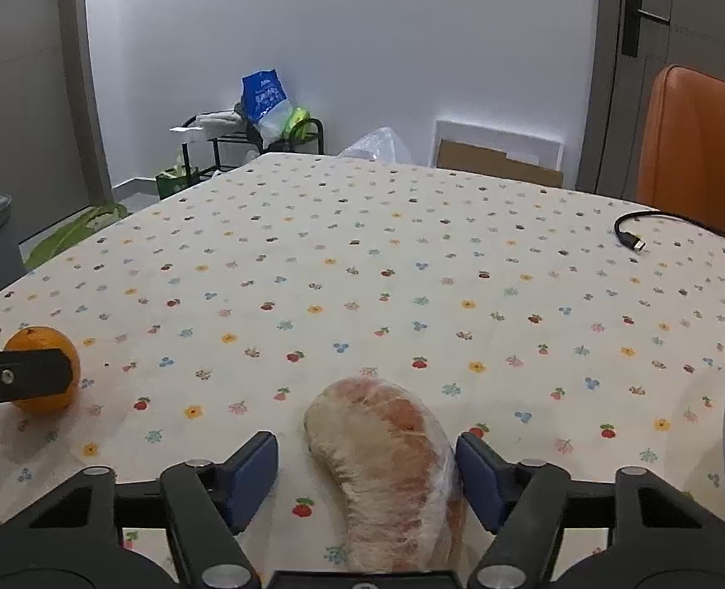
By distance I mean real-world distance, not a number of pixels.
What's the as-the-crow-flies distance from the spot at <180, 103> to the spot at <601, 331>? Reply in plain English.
My estimate is 234.5 cm.
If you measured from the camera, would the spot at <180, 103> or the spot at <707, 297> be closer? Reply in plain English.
It looks like the spot at <707, 297> is nearer.
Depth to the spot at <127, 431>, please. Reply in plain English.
Close to 17.2 cm.
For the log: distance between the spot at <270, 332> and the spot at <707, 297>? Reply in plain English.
Straight line: 28.3 cm.
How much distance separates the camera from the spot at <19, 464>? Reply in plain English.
Roughly 15.1 cm.
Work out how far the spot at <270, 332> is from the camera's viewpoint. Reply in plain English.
Maybe 23.1 cm.
